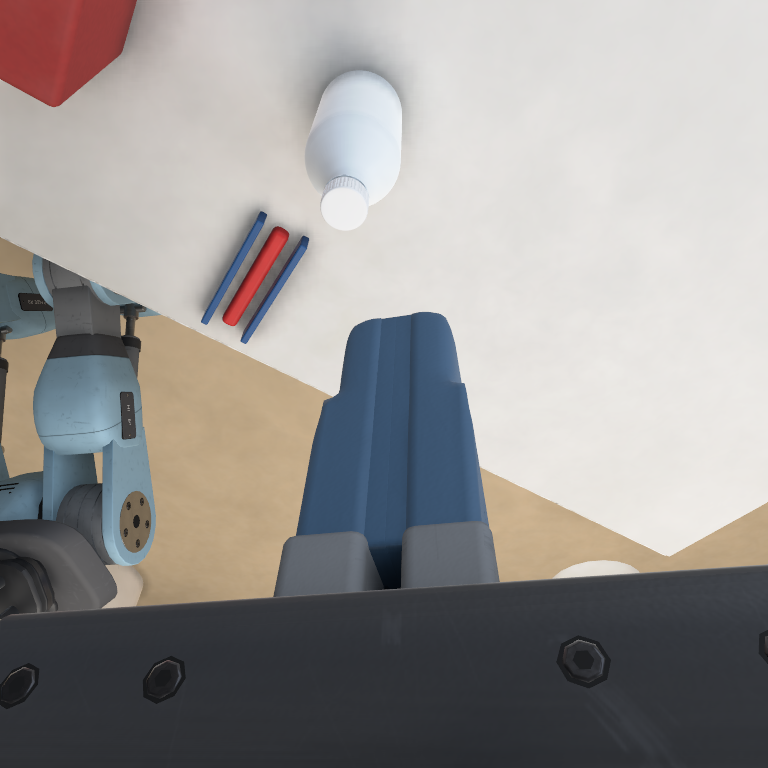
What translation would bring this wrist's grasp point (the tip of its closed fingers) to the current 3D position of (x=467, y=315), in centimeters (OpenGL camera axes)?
(8.8, 7.7, -55.3)

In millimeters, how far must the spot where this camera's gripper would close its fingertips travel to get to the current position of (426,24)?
467

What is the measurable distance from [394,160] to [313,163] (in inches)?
2.36

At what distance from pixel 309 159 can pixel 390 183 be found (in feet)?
0.21

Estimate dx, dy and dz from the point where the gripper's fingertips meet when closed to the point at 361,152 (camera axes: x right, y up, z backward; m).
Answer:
(-0.022, 0.163, -0.297)

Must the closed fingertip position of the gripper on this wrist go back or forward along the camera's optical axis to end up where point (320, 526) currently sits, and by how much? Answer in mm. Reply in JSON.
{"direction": "back", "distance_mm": 48}

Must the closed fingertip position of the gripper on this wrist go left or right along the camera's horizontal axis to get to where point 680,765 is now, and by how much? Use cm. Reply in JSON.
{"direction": "right", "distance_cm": 1.8}

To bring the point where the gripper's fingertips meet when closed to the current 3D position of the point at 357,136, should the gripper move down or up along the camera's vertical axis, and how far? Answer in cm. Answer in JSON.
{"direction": "up", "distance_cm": 17.6}

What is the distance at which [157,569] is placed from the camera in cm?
268.9

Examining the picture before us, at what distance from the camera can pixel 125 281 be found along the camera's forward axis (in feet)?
2.19

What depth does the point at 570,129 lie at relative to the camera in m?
0.55

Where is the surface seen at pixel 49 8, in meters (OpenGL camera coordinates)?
(-0.211, 0.237, -0.384)

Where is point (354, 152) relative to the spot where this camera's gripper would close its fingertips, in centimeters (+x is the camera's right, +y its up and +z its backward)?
(-2.7, 16.3, -29.6)

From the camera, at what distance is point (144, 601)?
288.4cm

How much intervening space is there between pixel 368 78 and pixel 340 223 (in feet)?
0.56

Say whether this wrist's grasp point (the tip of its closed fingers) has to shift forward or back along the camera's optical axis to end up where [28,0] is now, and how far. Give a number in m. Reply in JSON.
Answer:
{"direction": "forward", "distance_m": 0.250}

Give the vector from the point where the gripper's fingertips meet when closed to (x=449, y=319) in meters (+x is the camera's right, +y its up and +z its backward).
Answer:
(0.068, 0.073, -0.558)

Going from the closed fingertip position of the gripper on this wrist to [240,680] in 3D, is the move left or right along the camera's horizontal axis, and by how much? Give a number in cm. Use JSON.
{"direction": "left", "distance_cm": 2.1}

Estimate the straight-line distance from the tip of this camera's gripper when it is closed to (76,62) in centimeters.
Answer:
42.8

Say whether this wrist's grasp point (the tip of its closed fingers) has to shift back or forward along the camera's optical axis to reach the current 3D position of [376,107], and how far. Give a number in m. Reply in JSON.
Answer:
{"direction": "forward", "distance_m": 0.330}
